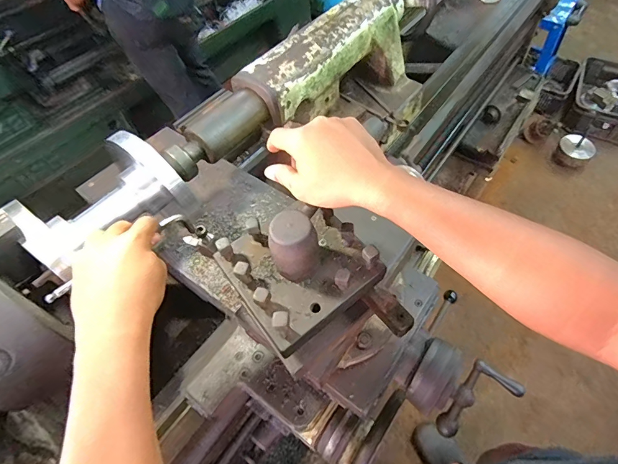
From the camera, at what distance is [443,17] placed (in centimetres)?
129.0

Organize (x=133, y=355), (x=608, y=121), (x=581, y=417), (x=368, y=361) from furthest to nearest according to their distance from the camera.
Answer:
1. (x=608, y=121)
2. (x=581, y=417)
3. (x=368, y=361)
4. (x=133, y=355)

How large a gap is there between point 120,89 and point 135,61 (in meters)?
0.446

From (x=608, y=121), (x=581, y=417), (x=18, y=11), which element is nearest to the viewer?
(x=581, y=417)

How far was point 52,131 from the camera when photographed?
1718 millimetres

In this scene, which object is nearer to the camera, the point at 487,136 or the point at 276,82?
the point at 276,82

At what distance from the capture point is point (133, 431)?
0.319 meters

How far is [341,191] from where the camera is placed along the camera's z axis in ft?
1.183

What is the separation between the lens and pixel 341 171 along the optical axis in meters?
0.356

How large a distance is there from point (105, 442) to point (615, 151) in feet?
7.822

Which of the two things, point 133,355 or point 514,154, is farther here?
point 514,154

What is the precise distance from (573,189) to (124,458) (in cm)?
205.8

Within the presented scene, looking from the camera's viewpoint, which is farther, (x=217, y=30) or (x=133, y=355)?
(x=217, y=30)

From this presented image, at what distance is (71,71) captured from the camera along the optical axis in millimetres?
1725

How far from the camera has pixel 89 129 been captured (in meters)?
1.861

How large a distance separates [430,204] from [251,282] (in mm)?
205

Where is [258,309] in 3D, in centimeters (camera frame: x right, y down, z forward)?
(-4.8, 7.6, 40.2)

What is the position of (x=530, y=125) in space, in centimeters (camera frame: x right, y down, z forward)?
(118.8, -57.1, 189.0)

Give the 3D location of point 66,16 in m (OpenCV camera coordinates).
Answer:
(-1.010, -0.911, 1.625)

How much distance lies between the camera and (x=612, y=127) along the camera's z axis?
1817mm

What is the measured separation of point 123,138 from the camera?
0.527 metres

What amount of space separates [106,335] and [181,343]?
31.81 inches

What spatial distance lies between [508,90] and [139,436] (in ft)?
5.820
